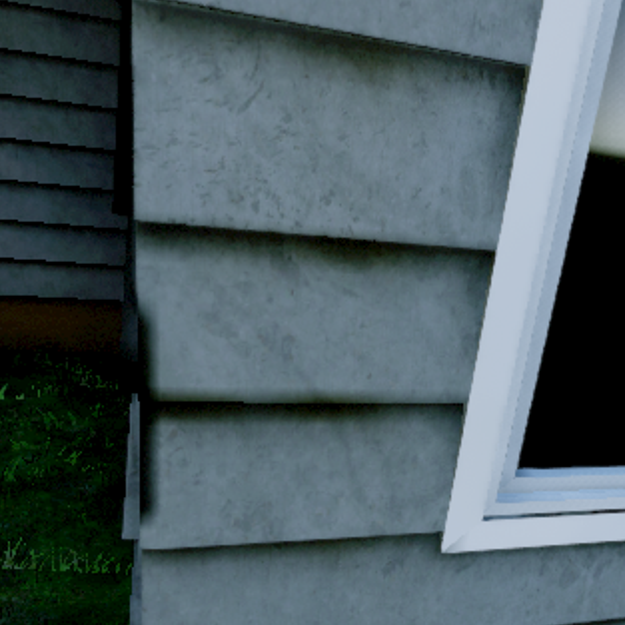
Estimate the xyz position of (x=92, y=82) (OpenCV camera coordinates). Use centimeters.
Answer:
(-130, -138, 432)

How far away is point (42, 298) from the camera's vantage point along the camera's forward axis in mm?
4684

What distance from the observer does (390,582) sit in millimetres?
1100

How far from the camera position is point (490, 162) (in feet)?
2.95

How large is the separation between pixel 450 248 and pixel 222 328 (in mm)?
348

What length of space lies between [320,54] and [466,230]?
301 mm

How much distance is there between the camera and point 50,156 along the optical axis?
4.42 m

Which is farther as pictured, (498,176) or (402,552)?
(402,552)

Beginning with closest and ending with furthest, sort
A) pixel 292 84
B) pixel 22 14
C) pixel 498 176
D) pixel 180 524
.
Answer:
pixel 292 84
pixel 498 176
pixel 180 524
pixel 22 14

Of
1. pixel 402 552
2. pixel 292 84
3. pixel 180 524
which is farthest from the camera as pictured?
pixel 402 552

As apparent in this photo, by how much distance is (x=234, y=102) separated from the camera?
84 cm

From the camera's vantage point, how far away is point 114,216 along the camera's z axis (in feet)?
15.0

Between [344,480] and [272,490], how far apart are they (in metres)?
0.12

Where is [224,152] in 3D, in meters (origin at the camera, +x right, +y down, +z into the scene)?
(-0.10, -0.20, 0.85)

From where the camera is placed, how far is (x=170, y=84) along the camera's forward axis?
32.4 inches

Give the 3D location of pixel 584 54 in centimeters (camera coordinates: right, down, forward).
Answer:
(38, -35, 88)

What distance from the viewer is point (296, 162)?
864 mm

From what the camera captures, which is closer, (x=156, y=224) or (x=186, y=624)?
(x=156, y=224)

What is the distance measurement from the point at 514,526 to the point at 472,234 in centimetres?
55

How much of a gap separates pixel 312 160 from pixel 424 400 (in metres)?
0.40

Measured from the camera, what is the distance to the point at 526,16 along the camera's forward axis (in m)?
0.84

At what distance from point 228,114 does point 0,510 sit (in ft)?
9.14

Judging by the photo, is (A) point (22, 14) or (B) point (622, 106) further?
(A) point (22, 14)
